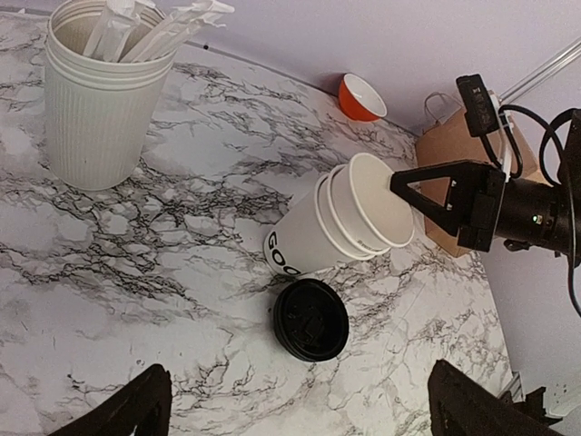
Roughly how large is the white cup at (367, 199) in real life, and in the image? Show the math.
Actual span ≈ 7.7 cm
Edge pixels: (349, 162), (391, 246)
Span in the image = √((391 - 349)² + (246 - 162)²) = 94 px
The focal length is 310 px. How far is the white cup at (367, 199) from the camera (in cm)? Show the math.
Distance from the camera = focal length · actual span / span in the image = 310 · 7.7 / 94 = 25.4 cm
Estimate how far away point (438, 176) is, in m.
0.245
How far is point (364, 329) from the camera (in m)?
0.378
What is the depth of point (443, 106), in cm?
73.0
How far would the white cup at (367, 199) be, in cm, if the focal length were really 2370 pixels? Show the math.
Distance from the camera = focal length · actual span / span in the image = 2370 · 7.7 / 94 = 194.1 cm
